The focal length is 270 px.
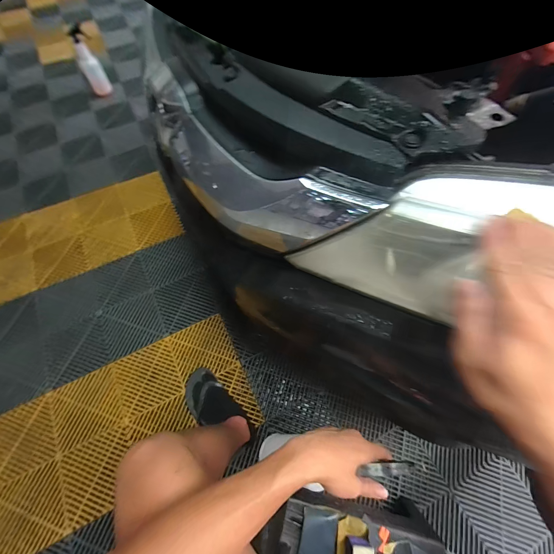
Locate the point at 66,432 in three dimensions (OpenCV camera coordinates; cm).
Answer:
(-66.4, 48.9, 83.5)

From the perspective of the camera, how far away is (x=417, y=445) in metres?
0.82

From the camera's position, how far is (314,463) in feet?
1.10

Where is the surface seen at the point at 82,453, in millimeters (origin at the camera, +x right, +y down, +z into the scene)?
(-598, 543, 814)

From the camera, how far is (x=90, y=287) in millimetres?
1058

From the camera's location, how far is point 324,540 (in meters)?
0.57

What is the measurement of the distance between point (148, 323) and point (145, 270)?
0.22 m

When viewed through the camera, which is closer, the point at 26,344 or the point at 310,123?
the point at 310,123

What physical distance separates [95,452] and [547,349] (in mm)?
1098

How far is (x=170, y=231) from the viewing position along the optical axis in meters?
1.20

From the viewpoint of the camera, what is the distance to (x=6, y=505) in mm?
759

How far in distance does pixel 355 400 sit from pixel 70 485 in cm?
89.1

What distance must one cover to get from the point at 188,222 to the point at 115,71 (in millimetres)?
1323

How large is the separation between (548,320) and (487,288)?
0.04 metres

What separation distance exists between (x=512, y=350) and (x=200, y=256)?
101.3cm

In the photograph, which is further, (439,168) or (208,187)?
(208,187)

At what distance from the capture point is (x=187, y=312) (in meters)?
1.01

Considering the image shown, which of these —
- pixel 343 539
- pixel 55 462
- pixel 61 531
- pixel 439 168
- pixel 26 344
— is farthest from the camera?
pixel 26 344

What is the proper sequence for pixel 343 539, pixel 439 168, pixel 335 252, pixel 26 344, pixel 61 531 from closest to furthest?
pixel 439 168
pixel 335 252
pixel 343 539
pixel 61 531
pixel 26 344

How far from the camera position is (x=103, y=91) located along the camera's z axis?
143.1 centimetres

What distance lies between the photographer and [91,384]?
2.939 feet

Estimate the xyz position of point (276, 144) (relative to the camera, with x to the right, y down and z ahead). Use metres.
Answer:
(0.000, -0.175, 0.351)
